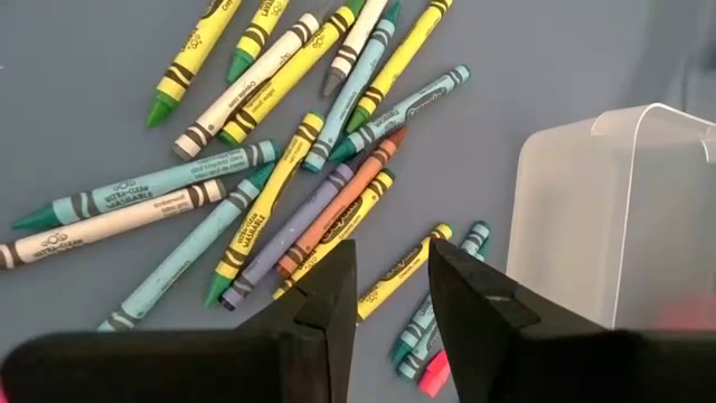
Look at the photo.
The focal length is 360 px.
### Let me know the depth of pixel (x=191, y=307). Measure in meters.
About 0.15 m.

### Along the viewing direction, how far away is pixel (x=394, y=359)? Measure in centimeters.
About 19 cm.

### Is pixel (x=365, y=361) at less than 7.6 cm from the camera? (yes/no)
No.

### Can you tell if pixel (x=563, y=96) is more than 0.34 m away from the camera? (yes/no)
No.

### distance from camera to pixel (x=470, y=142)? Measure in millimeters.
About 205 mm.

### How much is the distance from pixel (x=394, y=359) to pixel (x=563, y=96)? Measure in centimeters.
About 19 cm.

